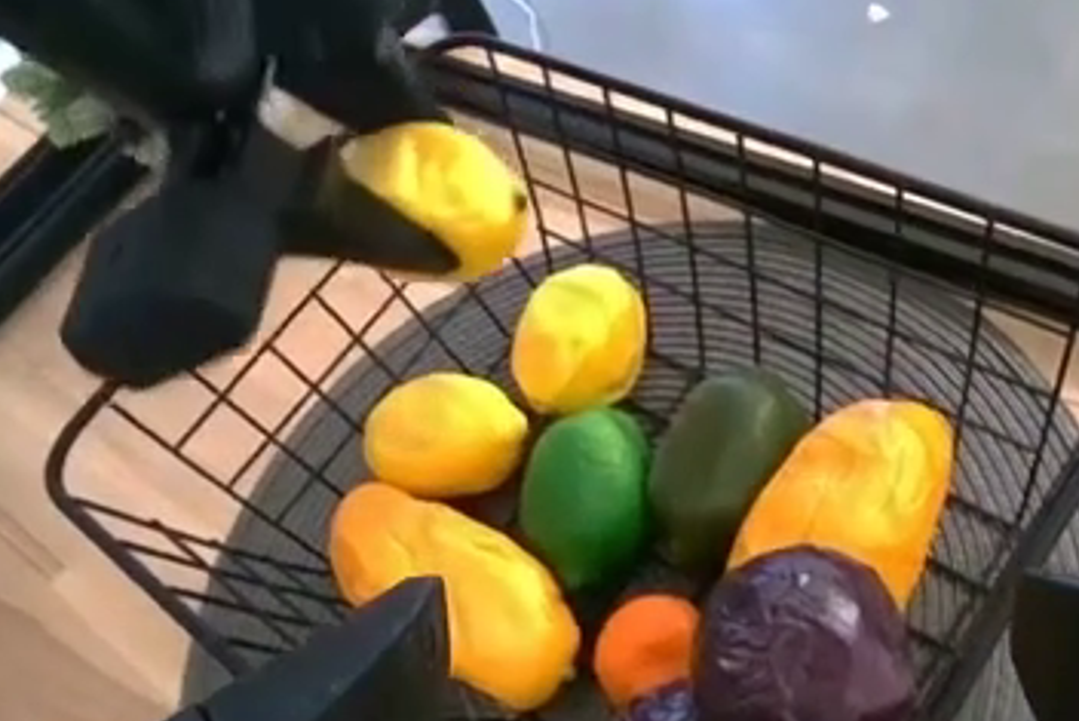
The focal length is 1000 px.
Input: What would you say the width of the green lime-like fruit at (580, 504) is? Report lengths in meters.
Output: 0.047
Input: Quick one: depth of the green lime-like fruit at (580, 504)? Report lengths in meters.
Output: 0.359
